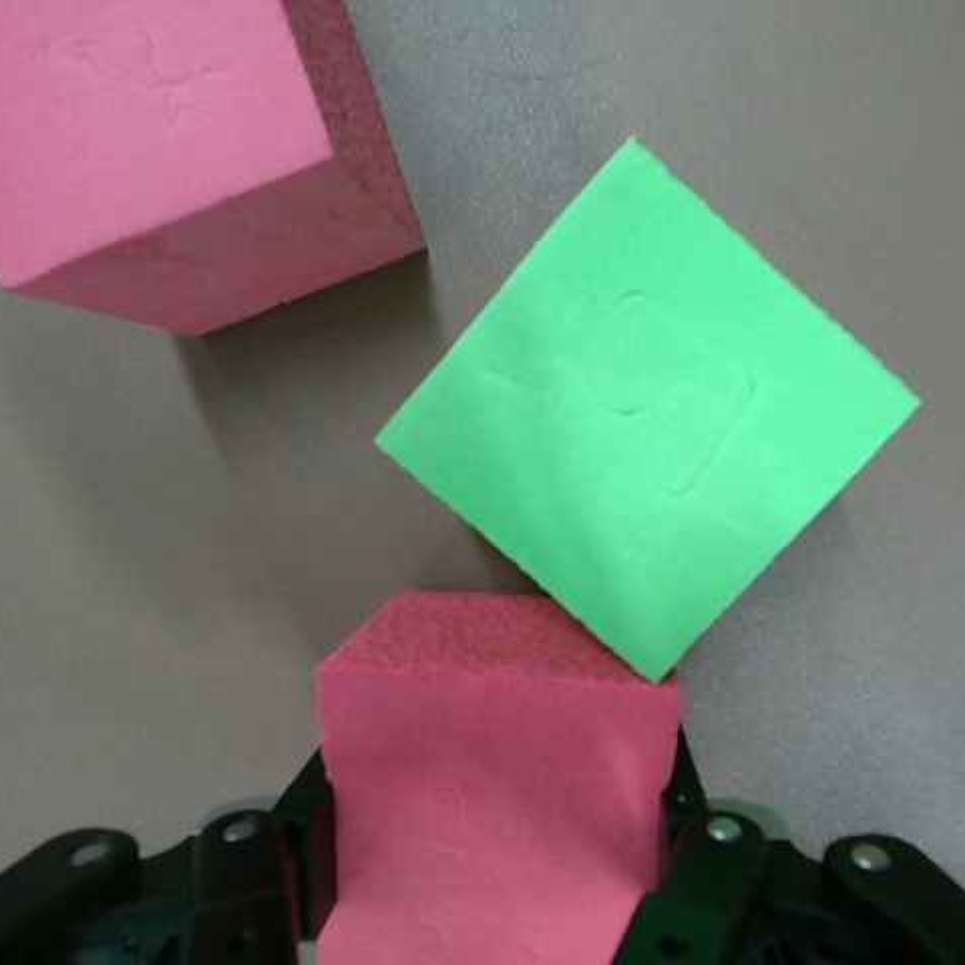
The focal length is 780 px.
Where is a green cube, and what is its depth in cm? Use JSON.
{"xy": [650, 421], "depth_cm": 11.9}
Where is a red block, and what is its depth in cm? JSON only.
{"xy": [499, 773], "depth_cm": 12.5}
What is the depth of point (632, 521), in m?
0.121
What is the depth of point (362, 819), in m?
0.128
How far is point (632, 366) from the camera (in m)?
0.118
